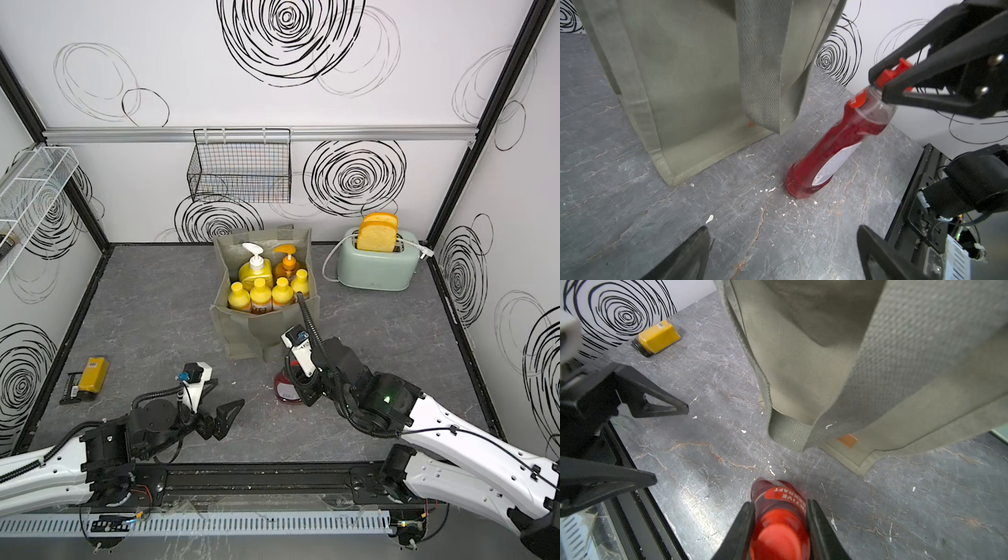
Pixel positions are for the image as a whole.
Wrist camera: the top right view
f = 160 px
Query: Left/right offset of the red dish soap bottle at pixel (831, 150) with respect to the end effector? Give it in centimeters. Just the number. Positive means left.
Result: -5.8
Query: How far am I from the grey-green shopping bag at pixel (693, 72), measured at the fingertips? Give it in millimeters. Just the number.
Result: 145
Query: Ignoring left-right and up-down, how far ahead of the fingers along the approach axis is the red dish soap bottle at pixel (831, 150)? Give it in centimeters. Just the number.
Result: 9.9
